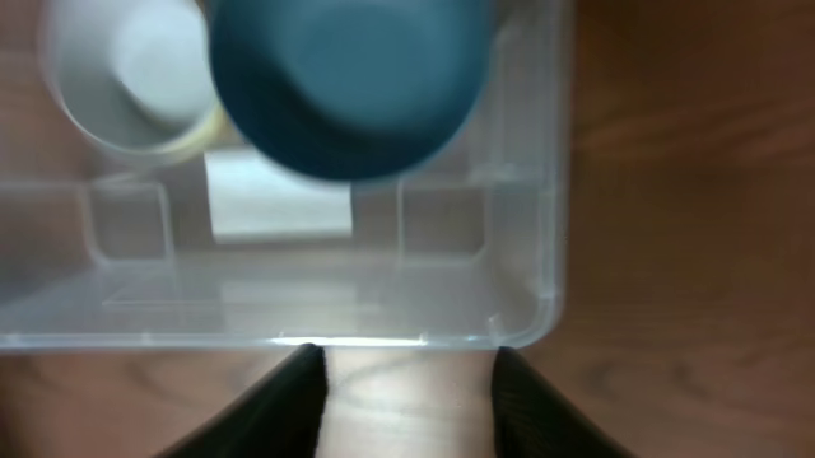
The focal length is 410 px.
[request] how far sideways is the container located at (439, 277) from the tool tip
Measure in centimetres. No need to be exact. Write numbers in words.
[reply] three centimetres to the right
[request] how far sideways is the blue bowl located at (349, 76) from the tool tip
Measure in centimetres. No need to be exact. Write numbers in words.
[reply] four centimetres to the left
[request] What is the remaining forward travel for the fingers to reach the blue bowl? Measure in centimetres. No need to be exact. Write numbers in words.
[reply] twenty-five centimetres
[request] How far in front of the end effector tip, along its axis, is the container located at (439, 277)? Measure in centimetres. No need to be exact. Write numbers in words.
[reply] twenty-four centimetres
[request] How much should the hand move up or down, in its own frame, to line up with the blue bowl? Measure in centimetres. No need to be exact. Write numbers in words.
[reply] five centimetres up
